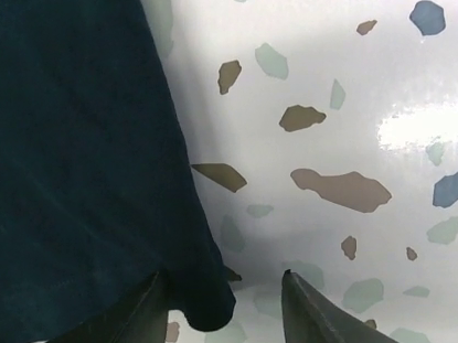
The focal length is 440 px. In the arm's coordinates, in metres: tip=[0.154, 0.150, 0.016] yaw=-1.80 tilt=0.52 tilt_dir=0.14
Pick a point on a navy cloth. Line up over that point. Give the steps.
Navy cloth: at (32, 189)
Spot straight below the gripper: (228, 274)
Gap right in the picture ≈ -0.069 m
Gap up in the picture ≈ 0.030 m
Picture right, in the arm's axes = (cos(yaw), sin(yaw)) = (cos(-1.80), sin(-1.80)) = (-0.227, -0.974)
Picture up, in the arm's axes = (-sin(yaw), cos(yaw)) = (0.974, -0.227)
Move = gap right × picture right + gap up × picture up = -0.069 × (-0.227, -0.974) + 0.030 × (0.974, -0.227) = (0.045, 0.060) m
Target = tip + move = (0.154, 0.150) + (0.045, 0.060) = (0.199, 0.210) m
Distance to move = √(0.045² + 0.060²) = 0.075 m
Lined up already (within 0.02 m)? 0.075 ≥ 0.02, so no
